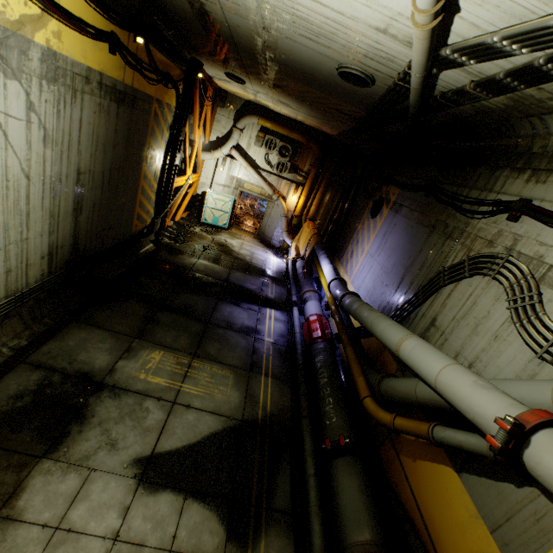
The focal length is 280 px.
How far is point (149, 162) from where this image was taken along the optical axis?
30.8 feet

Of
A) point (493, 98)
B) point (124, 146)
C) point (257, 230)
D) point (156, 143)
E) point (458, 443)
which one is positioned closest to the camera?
point (458, 443)

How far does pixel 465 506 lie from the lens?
394 centimetres

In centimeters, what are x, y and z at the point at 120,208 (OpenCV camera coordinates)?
(-479, -208, 848)

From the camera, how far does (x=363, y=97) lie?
693 centimetres

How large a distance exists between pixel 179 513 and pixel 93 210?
6899 millimetres

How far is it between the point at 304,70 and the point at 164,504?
9.15m

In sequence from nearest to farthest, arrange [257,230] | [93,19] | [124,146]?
[93,19], [124,146], [257,230]

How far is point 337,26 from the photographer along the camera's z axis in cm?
419

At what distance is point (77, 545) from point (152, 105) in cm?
986

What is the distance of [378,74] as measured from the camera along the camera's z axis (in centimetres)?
530

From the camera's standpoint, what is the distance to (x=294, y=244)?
15.9 meters

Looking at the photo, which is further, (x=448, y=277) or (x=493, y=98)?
(x=448, y=277)

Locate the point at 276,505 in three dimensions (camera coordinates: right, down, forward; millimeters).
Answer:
(-7, 3929, 4754)

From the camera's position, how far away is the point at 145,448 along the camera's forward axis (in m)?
4.80

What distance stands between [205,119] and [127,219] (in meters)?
9.43

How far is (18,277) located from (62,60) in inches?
160

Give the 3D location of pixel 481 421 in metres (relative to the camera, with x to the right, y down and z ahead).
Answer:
(2.15, 1.52, 2.89)

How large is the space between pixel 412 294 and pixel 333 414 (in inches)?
133

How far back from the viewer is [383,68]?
16.3ft

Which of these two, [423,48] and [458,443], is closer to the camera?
[423,48]

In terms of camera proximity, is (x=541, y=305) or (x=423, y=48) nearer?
(x=423, y=48)

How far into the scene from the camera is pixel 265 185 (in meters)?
16.2
